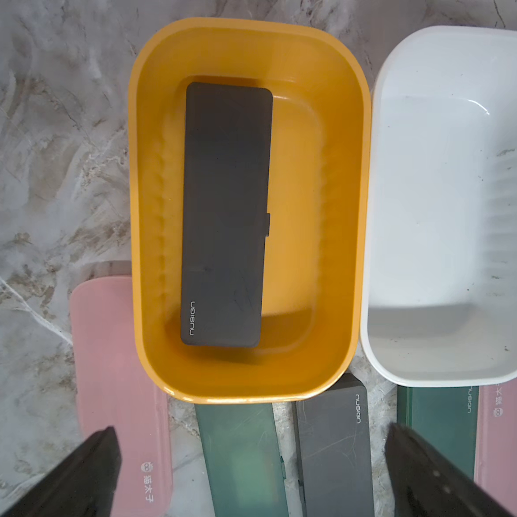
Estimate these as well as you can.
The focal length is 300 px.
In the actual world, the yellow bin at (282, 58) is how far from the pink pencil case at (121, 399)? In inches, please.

Roughly 11.4 inches.

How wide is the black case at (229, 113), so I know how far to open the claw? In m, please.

My estimate is 0.067 meters.

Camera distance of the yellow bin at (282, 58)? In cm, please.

Roughly 21.6 centimeters.

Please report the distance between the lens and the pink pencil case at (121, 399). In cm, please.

Roughly 26.2 centimeters.

